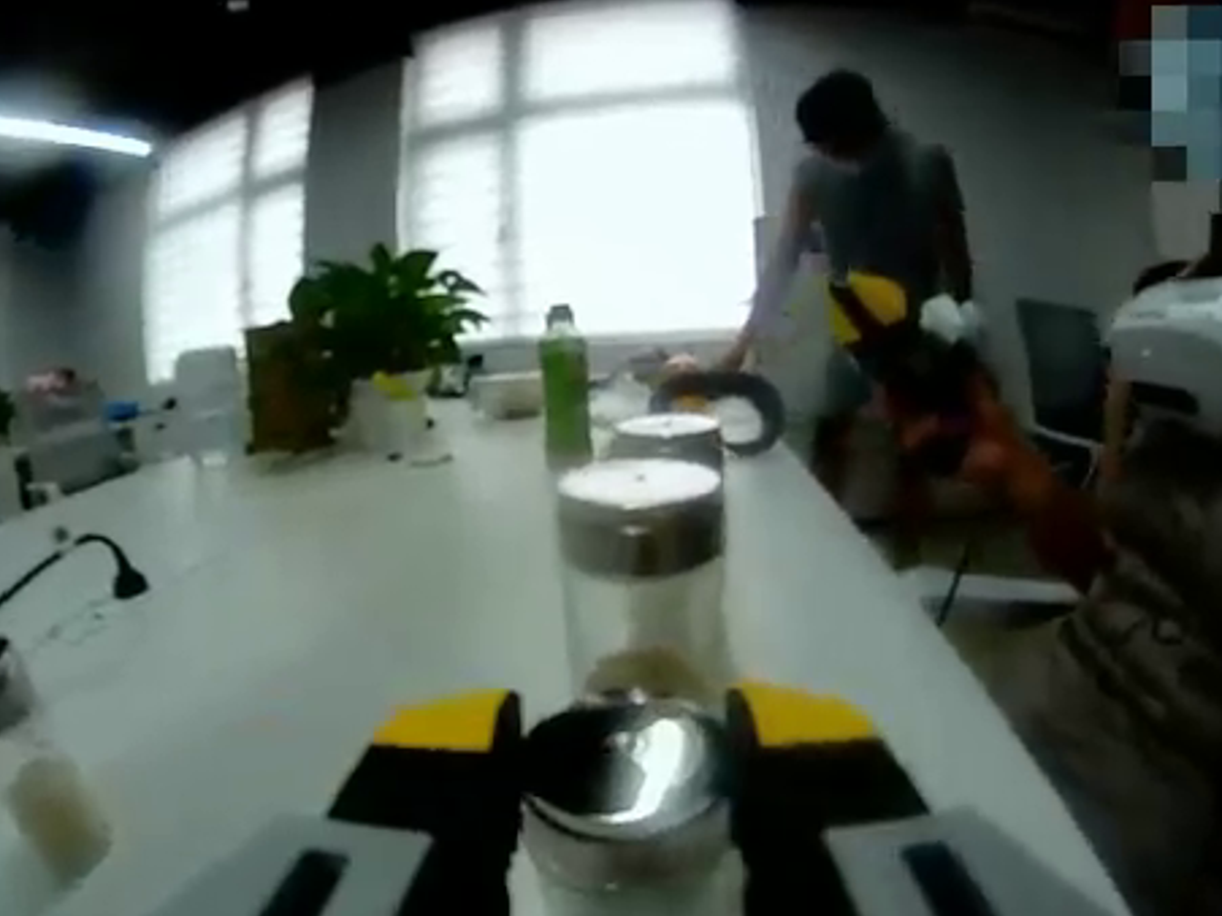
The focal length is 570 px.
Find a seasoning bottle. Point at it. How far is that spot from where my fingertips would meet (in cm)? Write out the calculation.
Where the fingertips would meet: at (615, 660), depth ~ 12.4 cm
Seasoning bottle: at (640, 518), depth ~ 16.2 cm
Ahead = object depth - fingertip depth = 16.2 - 12.4 = 3.8 cm
Right of the fingertips ~ 0.7 cm
Down from the fingertips ~ -2.9 cm
Total distance = sqrt(ahead**2 + right**2 + down**2) = sqrt(3.8**2 + 0.7**2 + (-2.9)**2) = 4.8 cm
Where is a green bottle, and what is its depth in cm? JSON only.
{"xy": [562, 348], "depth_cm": 71.7}
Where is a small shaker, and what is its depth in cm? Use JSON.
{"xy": [627, 836], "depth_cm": 8.2}
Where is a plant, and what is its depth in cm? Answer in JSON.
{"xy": [386, 315], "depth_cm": 88.9}
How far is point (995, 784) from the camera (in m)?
0.157
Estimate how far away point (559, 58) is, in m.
2.303
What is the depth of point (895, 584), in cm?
34.4
